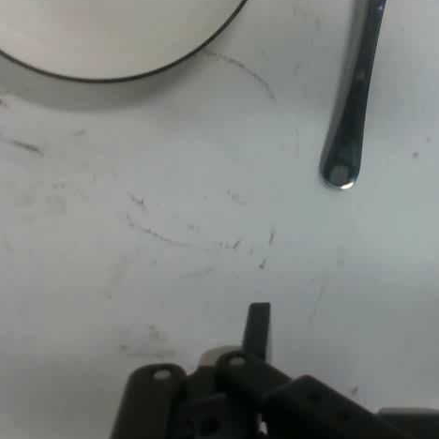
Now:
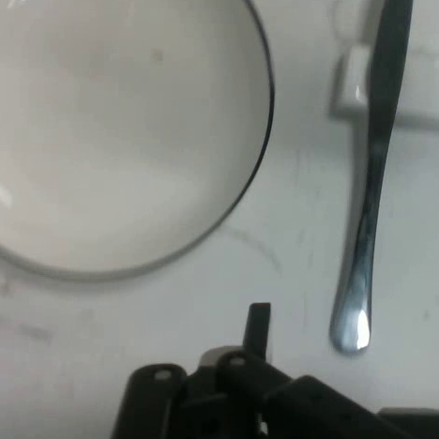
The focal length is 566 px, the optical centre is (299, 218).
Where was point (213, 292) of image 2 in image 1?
[206, 119]
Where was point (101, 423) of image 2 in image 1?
[92, 240]
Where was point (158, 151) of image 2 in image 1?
out of view
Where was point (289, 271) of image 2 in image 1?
[283, 103]
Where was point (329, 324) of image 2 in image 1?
[320, 158]
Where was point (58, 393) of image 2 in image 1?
[49, 208]
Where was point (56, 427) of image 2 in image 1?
[47, 241]
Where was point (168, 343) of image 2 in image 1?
[160, 167]
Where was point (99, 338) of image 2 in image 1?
[92, 156]
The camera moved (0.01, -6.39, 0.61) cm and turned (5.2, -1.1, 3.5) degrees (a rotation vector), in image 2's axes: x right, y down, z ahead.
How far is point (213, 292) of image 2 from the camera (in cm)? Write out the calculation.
In image 1: (206, 119)
Lens distortion: small
Without the rotation = (206, 119) rotated by (-5.2, 1.1, -3.5) degrees = (214, 177)
Disparity in y = 177 - 292 = -115 px
Pixels from centre = 177 - 218 = -41 px
Depth = (focal length * move down - pixels from centre * move ahead) / disparity = (566 * (-6.39) - (-41) * 0.61) / (-115) = (-3616.74 - (-25.01)) / (-115) = -3591.73 / (-115) = 31.2 cm
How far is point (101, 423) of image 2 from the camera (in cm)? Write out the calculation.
In image 1: (92, 240)
Lens distortion: small
Without the rotation = (92, 240) rotated by (-5.2, 1.1, -3.5) degrees = (106, 304)
Disparity in y = 304 - 423 = -119 px
Pixels from centre = 304 - 218 = 86 px
Depth = (focal length * move down - pixels from centre * move ahead) / disparity = (566 * (-6.39) - 86 * 0.61) / (-119) = (-3616.74 - 52.46) / (-119) = -3669.2 / (-119) = 30.8 cm
